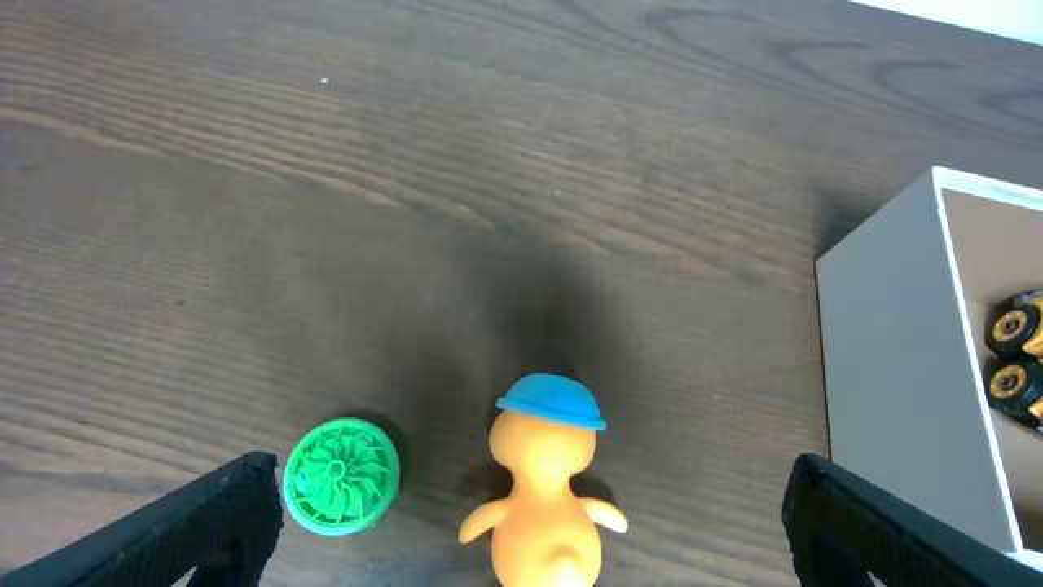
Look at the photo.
Before I go further, how long is the blue cap?

4.4 centimetres.

how far apart the duck at column 541, row 520 and the blue cap at column 545, row 397

5.4 centimetres.

Could you estimate how far the duck is from the camera?

22.8 centimetres.

Estimate how far from the lens the blue cap is.

25.0 centimetres.

